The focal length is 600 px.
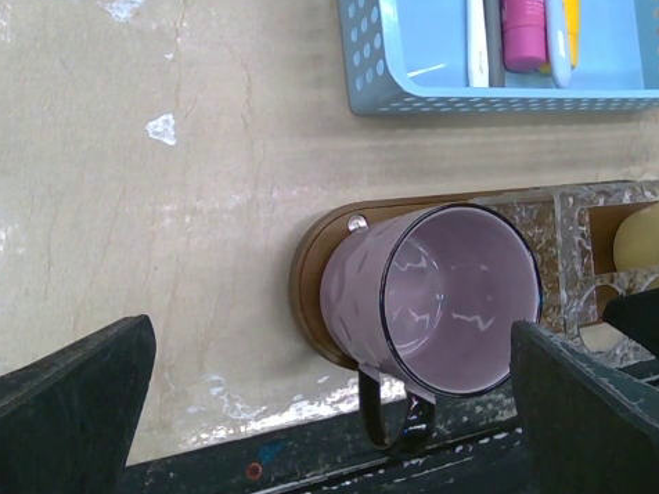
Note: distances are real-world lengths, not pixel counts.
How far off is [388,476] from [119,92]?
0.919 ft

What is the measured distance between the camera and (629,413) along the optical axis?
8.5 cm

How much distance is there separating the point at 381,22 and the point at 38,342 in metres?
0.24

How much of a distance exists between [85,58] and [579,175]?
350 millimetres

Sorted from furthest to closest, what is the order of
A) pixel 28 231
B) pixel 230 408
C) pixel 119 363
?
pixel 230 408 → pixel 28 231 → pixel 119 363

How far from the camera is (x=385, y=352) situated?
0.851 ft

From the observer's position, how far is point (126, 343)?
0.431 ft

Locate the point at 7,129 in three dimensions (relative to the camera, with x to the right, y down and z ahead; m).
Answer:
(-0.163, -0.060, 0.308)

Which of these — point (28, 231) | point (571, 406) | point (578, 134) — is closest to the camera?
point (571, 406)

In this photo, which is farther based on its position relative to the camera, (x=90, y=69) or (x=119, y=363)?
(x=90, y=69)

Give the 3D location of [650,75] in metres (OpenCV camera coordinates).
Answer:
(0.260, -0.139, 0.465)

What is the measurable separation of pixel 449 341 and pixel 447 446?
10.7cm

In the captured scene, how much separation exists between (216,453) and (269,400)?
0.134ft

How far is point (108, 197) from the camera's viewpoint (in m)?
0.33

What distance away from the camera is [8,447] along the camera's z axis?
0.291 feet

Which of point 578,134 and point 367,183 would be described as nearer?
point 367,183

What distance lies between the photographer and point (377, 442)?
289 millimetres

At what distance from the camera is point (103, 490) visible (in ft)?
0.40

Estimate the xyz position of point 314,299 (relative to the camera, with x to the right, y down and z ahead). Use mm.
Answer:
(-8, 29, 334)

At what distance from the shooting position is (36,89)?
313 mm

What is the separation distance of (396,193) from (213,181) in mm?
118

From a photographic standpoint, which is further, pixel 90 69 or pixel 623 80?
pixel 623 80

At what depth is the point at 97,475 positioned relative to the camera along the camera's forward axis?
118 mm
